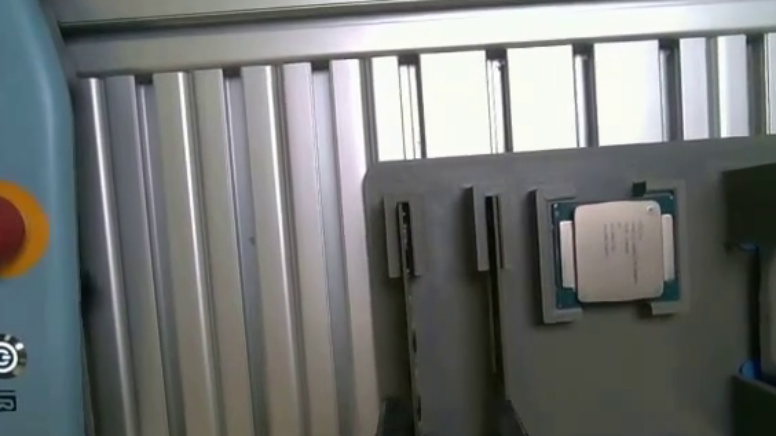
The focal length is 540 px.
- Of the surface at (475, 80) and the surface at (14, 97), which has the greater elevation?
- The surface at (14, 97)
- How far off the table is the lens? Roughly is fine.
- 25 cm
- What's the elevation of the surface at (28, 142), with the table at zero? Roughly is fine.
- 4 cm
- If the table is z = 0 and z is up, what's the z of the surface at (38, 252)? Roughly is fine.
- 4 cm
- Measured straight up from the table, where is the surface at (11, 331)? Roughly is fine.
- 4 cm
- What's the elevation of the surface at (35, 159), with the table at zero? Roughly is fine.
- 4 cm
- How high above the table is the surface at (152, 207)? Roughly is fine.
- 0 cm
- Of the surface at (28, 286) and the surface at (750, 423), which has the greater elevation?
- The surface at (28, 286)
